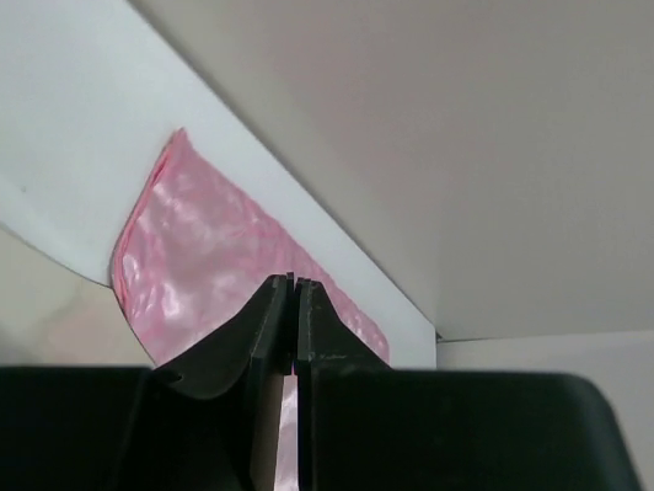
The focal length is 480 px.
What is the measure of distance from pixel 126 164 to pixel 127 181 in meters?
0.02

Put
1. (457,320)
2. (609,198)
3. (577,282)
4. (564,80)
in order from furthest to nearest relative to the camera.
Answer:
1. (457,320)
2. (577,282)
3. (609,198)
4. (564,80)

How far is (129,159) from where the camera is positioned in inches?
17.94

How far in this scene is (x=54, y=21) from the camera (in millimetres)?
413

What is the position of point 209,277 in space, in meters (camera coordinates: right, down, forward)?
(-0.125, 0.034, 0.510)

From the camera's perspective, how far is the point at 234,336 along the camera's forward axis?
0.317 feet

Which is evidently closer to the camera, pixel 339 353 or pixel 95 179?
pixel 339 353

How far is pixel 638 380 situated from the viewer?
3.152 ft

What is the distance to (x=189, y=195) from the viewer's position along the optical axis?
50.7 centimetres

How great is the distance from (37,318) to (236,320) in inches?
12.43

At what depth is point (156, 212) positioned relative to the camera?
0.47 meters

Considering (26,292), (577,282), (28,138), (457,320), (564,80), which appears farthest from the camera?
(457,320)

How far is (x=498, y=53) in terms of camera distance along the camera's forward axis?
497 millimetres

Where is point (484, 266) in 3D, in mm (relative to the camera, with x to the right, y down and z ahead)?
(281, 37, 872)

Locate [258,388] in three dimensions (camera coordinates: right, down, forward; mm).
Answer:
(-11, 22, 75)

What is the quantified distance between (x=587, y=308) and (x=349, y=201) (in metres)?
0.55

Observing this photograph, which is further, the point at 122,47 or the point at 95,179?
the point at 122,47

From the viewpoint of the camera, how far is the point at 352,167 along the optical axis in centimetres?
68.6

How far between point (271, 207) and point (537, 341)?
0.76 metres

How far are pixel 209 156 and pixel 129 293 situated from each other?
0.672ft

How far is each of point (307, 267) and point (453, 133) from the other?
0.26 metres

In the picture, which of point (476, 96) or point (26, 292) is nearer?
point (26, 292)

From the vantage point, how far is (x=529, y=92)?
1.756 ft
